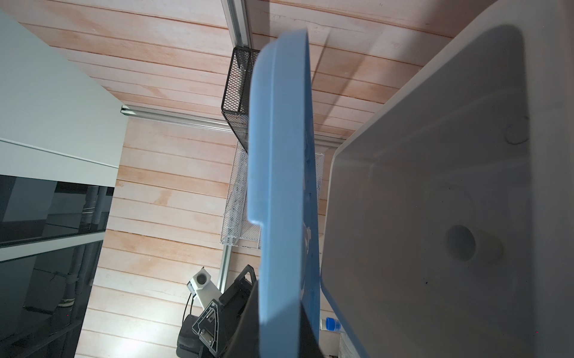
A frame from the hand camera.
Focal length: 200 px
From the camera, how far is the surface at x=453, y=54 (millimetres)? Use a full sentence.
The surface at x=453, y=54 has a depth from the camera of 130 mm.

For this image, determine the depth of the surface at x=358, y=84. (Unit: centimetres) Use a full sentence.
The surface at x=358, y=84 is at a depth of 45.4 cm.

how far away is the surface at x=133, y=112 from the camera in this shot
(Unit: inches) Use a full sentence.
The camera sees the surface at x=133, y=112 at a depth of 31.4 in.

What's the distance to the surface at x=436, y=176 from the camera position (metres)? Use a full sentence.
The surface at x=436, y=176 is at a depth of 0.338 m.

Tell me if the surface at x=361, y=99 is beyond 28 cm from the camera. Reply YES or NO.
YES

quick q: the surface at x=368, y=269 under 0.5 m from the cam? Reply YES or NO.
YES

